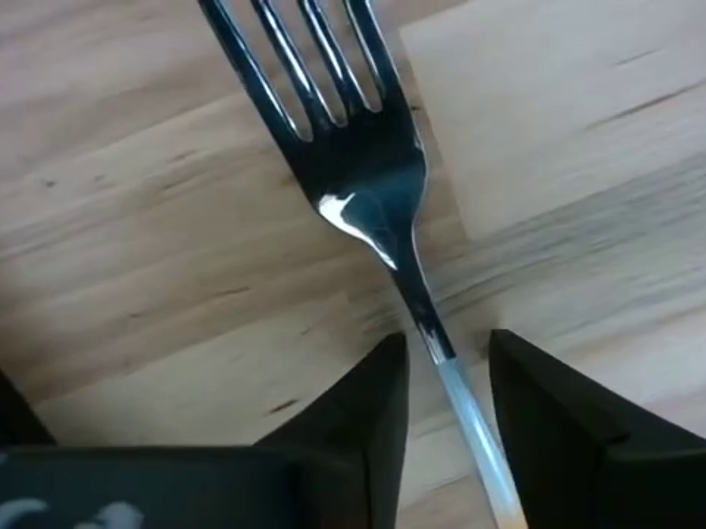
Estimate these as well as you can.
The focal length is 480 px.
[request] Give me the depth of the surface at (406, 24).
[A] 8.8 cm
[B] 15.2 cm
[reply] [A] 8.8 cm
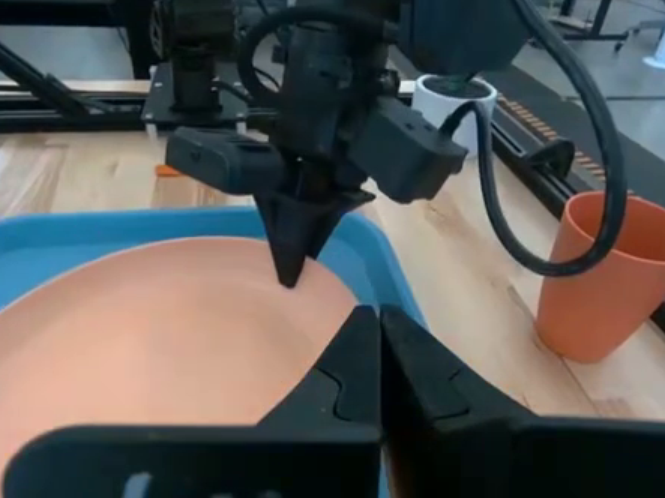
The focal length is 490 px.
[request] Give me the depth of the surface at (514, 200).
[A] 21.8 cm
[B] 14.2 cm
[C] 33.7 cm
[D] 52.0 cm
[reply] [D] 52.0 cm
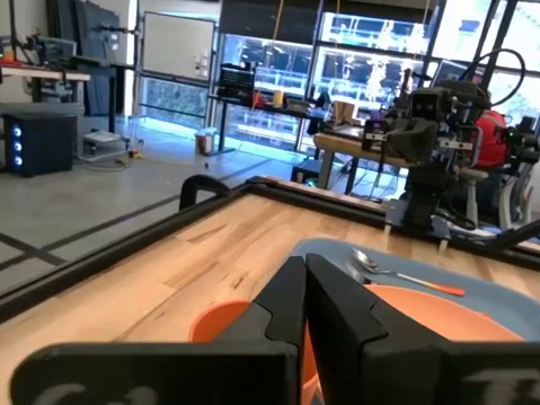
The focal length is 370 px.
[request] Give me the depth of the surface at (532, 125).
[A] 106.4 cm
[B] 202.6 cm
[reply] [B] 202.6 cm
